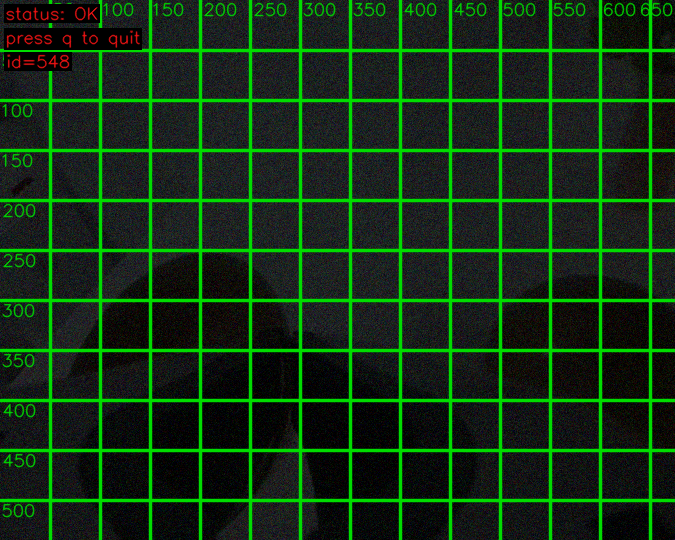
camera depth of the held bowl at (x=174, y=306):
14.7 cm
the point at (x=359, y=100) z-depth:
39.0 cm
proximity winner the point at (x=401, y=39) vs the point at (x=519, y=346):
the point at (x=519, y=346)
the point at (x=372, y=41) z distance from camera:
32.9 cm
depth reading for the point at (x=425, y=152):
43.0 cm
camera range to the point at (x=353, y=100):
39.1 cm
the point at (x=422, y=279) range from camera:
29.2 cm
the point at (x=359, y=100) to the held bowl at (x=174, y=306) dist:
36.4 cm
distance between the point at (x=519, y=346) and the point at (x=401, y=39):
35.0 cm
